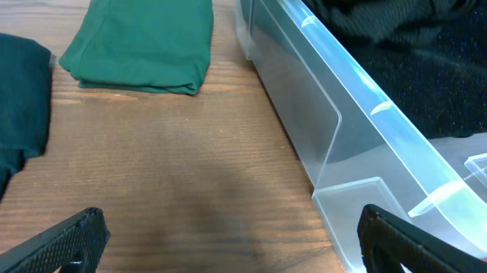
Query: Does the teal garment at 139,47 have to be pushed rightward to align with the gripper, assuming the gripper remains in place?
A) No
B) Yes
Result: B) Yes
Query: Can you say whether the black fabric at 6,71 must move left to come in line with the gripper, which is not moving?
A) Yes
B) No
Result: B) No
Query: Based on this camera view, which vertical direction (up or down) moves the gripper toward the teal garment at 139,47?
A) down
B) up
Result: B) up
